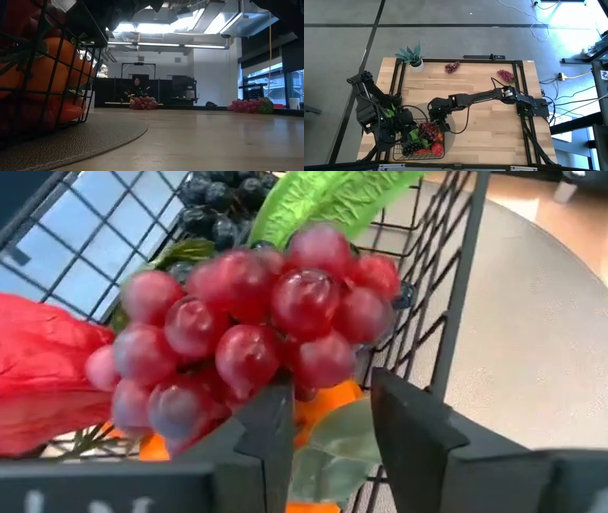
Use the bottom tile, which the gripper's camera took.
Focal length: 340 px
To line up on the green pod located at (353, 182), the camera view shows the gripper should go up.
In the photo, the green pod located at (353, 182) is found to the right of the gripper.
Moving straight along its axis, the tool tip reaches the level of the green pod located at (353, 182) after 0.110 m.
